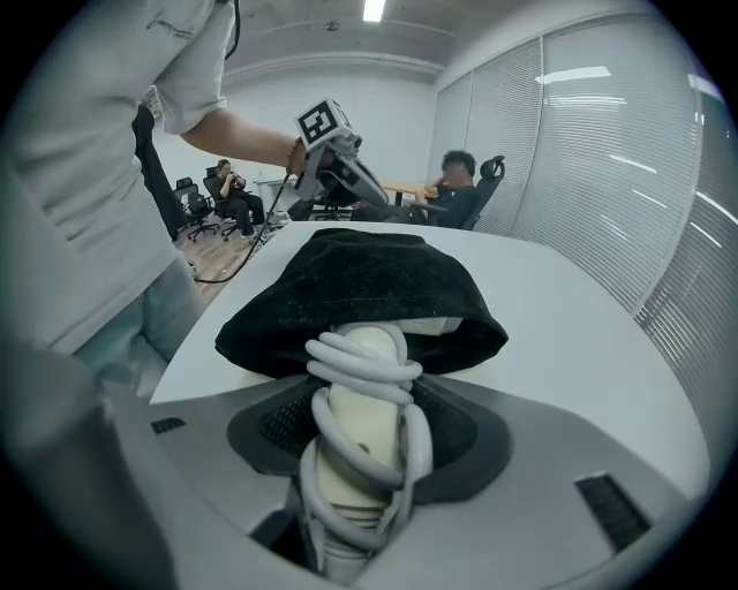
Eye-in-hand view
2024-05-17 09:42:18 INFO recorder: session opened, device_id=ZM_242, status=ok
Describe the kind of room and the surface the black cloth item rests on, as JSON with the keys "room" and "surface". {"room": "office", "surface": "white table"}
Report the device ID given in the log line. The device ID is ZM_242.
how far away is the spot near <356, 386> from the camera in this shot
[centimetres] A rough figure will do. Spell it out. Eight centimetres
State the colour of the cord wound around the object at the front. The cord is grey.
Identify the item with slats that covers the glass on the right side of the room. It is a set of window blinds.
